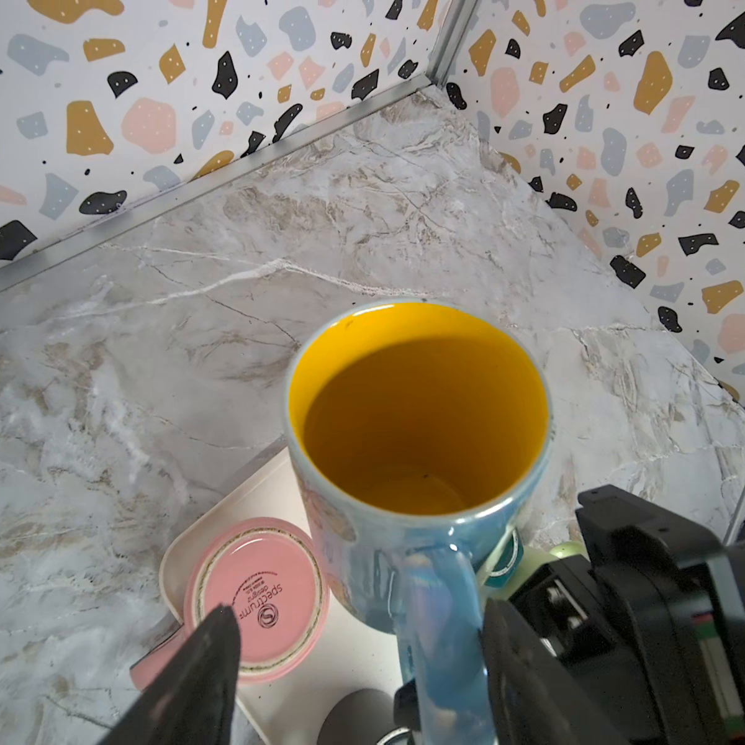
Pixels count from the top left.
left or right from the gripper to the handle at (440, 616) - Right
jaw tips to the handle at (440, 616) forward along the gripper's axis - 0.8 centimetres
